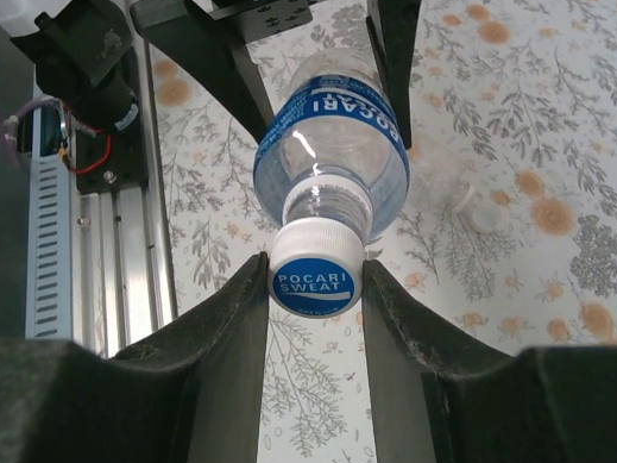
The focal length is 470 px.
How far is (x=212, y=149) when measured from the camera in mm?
507

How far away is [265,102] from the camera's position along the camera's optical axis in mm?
238

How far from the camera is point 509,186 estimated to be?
0.482m

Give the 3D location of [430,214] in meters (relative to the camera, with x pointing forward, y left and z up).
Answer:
(0.469, -0.124, 0.017)

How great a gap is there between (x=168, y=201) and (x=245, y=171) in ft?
0.277

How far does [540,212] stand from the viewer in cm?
46.9

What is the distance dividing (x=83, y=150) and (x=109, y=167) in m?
0.038

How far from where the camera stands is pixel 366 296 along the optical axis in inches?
5.24

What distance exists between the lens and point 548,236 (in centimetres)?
45.8

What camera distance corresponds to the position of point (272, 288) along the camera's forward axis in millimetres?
140

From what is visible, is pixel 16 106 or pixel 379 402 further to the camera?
pixel 16 106

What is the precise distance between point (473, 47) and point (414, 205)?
0.244 m

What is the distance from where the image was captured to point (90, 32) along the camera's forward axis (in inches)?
15.90

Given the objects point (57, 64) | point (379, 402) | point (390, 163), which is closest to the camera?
point (379, 402)

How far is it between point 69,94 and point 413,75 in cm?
37.0

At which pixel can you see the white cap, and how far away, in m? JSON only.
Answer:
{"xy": [314, 273], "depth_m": 0.136}

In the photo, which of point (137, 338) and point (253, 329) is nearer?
point (253, 329)

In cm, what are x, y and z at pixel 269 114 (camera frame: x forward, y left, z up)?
(23.4, 2.0, 5.9)
